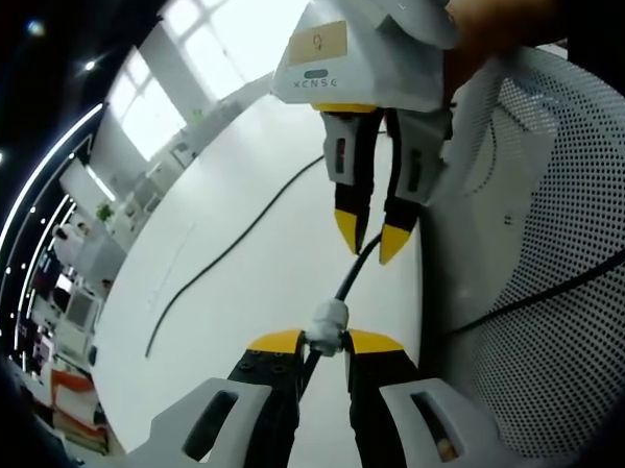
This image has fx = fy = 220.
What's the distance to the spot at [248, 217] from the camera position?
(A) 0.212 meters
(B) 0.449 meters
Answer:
B
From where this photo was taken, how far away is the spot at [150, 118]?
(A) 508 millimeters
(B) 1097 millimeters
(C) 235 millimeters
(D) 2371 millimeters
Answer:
D
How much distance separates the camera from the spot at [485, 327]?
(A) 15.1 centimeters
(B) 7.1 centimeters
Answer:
A
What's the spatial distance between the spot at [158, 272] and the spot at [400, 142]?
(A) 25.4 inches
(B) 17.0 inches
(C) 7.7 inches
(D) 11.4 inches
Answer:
A
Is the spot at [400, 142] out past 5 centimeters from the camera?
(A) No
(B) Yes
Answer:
B
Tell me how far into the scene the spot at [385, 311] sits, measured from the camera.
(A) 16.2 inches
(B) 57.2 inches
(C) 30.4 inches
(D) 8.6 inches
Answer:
D
